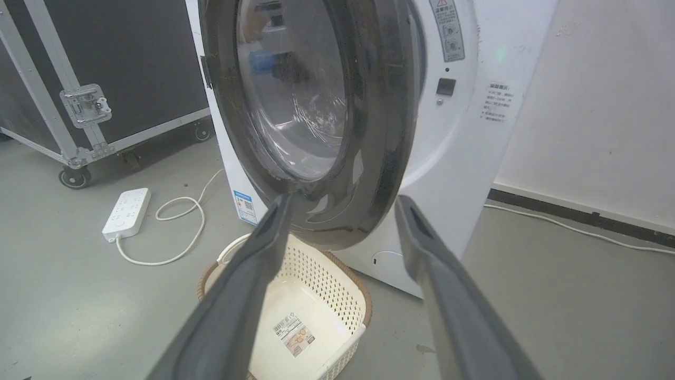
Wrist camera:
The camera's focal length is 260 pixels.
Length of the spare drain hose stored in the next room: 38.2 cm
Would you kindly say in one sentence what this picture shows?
The picture shows a gripper in front of an open front-loading washing machine, with a laundry basket on the floor below the door.
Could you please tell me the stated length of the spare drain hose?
38.2 cm
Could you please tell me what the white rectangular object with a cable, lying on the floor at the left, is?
It appears to be a power strip.
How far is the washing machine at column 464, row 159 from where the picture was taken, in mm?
381 millimetres
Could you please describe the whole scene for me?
A white front-loading washing machine stands on a grey floor with its round door open, and a cream basket sits on the floor in front of it. A white power strip with a cable lies to the left, near a dark case with metal edges and wheels. Two dark gripper fingers reach into the view from the bottom.
